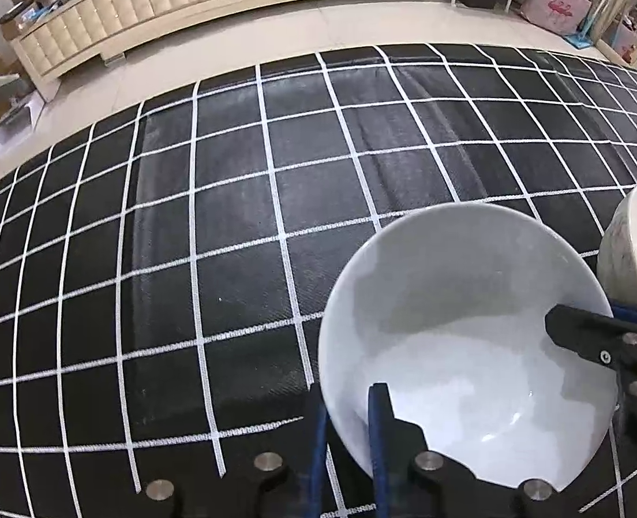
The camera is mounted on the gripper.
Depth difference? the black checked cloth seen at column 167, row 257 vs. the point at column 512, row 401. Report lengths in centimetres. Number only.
5.9
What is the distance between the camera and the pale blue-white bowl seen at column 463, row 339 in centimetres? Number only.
14.5
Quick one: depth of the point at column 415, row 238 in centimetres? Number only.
13.0
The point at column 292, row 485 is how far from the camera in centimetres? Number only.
6.8
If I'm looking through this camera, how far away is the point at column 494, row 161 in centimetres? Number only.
20.6
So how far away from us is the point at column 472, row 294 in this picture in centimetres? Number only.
14.5
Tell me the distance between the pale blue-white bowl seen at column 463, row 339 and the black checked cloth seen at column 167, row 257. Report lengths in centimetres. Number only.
16.0
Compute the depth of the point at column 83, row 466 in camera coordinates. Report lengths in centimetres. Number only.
13.8
